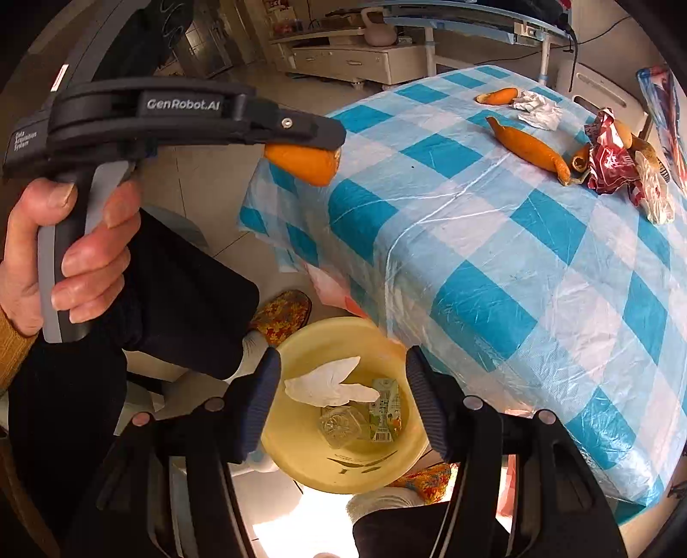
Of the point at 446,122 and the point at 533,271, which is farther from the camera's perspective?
the point at 446,122

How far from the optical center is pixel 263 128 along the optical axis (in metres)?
0.09

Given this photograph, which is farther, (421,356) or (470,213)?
(470,213)

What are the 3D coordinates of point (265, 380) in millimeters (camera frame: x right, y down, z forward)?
(-30, 36, 94)

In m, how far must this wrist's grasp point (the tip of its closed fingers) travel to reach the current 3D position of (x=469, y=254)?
0.09

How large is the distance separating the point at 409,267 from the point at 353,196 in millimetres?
66

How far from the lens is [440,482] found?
1.100 ft

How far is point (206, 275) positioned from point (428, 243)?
14.15 inches

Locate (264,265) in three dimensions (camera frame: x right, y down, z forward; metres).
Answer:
(-0.225, -0.063, 0.725)

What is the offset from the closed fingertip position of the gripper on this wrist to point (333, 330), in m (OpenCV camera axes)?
(-0.014, 0.018, 0.204)

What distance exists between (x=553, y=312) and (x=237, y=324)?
429 mm

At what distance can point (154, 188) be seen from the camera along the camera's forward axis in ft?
3.99

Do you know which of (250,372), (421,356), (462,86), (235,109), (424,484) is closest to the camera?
(235,109)

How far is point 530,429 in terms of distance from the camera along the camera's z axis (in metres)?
0.06

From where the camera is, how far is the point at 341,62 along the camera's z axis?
114.6 cm

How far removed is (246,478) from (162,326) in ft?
1.26

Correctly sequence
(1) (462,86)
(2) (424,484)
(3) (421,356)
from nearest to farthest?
1. (3) (421,356)
2. (1) (462,86)
3. (2) (424,484)

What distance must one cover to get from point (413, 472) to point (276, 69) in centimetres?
329.8

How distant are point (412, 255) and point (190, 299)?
0.34 metres

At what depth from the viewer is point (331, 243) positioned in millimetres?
240

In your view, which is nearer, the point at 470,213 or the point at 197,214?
the point at 470,213

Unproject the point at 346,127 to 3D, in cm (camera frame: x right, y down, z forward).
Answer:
(0.3, -16.2, 23.3)

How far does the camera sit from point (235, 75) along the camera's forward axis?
2.54 metres

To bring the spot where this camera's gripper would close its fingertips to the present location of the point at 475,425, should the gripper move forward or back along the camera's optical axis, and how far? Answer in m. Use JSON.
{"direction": "back", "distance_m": 0.065}

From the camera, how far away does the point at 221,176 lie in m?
1.05

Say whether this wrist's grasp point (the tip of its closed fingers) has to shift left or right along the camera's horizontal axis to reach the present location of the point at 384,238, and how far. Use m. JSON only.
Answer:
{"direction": "right", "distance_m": 0.024}

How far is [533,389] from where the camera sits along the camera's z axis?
0.340 feet
